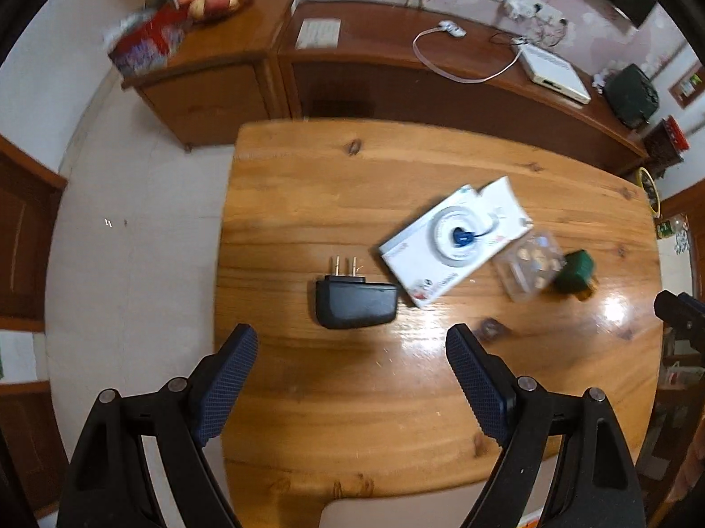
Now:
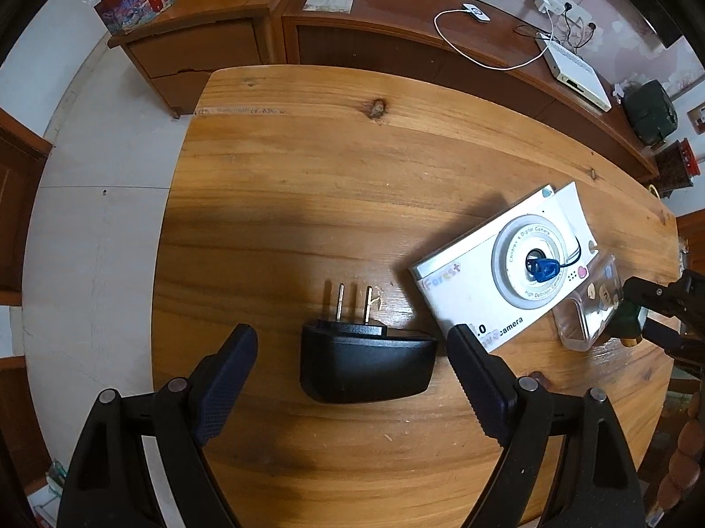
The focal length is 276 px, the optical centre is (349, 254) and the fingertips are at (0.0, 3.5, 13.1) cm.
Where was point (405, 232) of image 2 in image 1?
[377, 225]
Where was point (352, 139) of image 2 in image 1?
[339, 169]
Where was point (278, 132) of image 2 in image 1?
[292, 169]
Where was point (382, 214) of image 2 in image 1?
[362, 215]
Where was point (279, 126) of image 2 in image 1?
[292, 165]
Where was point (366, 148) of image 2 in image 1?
[349, 174]
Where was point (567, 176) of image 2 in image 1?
[505, 173]
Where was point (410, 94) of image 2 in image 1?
[377, 133]
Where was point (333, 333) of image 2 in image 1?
[331, 281]
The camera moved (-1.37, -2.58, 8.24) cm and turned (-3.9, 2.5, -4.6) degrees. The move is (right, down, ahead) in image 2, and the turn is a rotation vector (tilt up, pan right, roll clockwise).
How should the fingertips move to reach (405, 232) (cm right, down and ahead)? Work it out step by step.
In image 1: (377, 225)
Lens distortion: small
With the camera's turn undone = (377, 225) rotated by (3.9, -2.5, 4.6) degrees = (368, 208)
Parallax in x = 368 − 405 = -37 px
Pixels from centre = 368 − 349 = 19 px
Depth = (focal length × move right − pixels from centre × move ahead) / parallax = (276 × (-1.37) − 19 × 8.24) / (-37) = (-378.12 − 156.56) / (-37) = -534.68 / (-37) = 14.5 cm
Right of the camera = (x − centre x) × depth / focal length = (405 − 349) × 14.5 / 276 = 2.9 cm
Down from the camera = (y − centre y) × depth / focal length = (232 − 254) × 14.5 / 276 = -1.2 cm
From the fingertips = (right, down, depth) − fingertips = (2.9, -1.2, 14.5) − (0.0, 3.5, 13.1) = (2.9, -4.7, 1.4) cm
Between the fingers? no
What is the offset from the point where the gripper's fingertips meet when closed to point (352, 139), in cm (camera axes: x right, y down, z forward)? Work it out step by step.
In image 1: (339, 169)
Lens distortion: small
With the camera's turn undone = (339, 169) rotated by (3.9, -2.5, 4.6) degrees = (334, 147)
Parallax in x = 334 − 352 = -18 px
Pixels from centre = 334 − 349 = -15 px
Depth = (focal length × move right − pixels from centre × move ahead) / parallax = (276 × (-1.37) − (-15) × 8.24) / (-18) = (-378.12 − (-123.6)) / (-18) = -254.52 / (-18) = 14.1 cm
Right of the camera ≈ 0.1 cm
Down from the camera ≈ -6.2 cm
From the fingertips = (right, down, depth) − fingertips = (0.1, -6.2, 14.1) − (0.0, 3.5, 13.1) = (0.1, -9.7, 1.0) cm
Between the fingers? no
